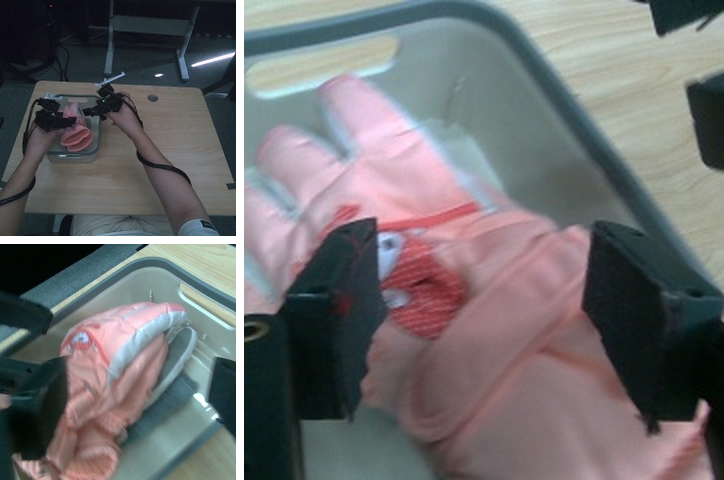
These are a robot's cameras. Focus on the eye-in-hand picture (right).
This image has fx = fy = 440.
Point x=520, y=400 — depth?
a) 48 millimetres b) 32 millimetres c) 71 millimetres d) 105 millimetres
d)
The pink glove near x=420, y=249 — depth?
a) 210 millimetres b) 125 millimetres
b)
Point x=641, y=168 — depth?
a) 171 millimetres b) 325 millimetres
b)
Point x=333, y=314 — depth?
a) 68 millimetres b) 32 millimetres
a)
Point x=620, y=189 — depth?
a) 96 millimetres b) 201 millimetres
b)
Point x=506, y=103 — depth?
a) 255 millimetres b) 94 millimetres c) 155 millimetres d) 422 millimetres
a)
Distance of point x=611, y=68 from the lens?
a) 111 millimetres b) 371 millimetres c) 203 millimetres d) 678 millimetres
b)
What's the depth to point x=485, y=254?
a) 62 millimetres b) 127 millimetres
b)
